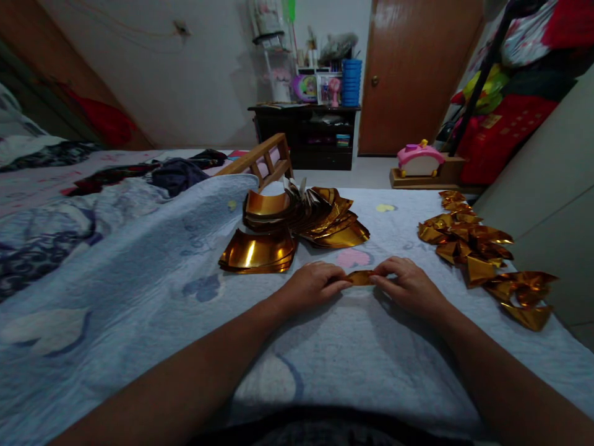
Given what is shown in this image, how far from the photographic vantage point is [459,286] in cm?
29.9

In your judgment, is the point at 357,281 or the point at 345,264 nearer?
the point at 357,281

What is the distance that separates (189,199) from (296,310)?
423 mm

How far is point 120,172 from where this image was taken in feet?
2.96

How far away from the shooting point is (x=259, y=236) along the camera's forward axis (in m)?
0.43

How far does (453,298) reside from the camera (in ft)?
0.94

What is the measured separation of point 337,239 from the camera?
0.42m

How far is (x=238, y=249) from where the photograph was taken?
398mm

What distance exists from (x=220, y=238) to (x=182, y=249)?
0.12m

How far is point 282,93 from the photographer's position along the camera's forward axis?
1.71 m

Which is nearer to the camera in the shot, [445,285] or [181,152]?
[445,285]

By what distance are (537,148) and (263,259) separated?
1.19 metres

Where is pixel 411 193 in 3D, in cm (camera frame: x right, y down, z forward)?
(36.6, -12.4, 55.7)

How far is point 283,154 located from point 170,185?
0.70 metres

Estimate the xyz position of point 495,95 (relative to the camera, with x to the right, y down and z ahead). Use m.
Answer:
(1.279, -1.103, 1.000)

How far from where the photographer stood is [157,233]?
1.419 feet

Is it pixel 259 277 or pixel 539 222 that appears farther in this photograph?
pixel 539 222

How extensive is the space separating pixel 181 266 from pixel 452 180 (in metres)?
1.37

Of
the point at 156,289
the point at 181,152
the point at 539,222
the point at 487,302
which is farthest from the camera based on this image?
the point at 181,152

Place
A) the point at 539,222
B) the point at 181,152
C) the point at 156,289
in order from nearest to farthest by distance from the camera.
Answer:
the point at 156,289 → the point at 539,222 → the point at 181,152

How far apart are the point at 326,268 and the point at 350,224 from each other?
188 millimetres

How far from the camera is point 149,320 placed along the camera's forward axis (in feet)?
1.23

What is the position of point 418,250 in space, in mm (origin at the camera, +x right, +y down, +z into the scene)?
(262, 79, 375)
